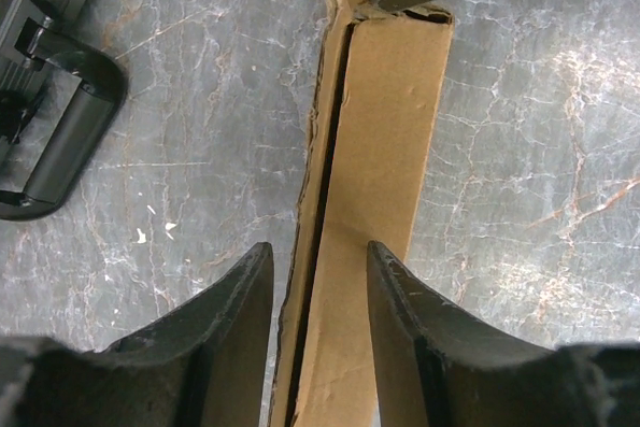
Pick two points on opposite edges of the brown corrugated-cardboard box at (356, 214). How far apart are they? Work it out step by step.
Physical size ≈ 3.7 cm
Endpoints: (300, 206), (412, 222)
Size in pixels = √((412 - 300)² + (222 - 206)²) = 113 px
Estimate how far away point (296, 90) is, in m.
0.279
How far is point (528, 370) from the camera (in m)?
0.039
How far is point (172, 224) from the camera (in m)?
0.317
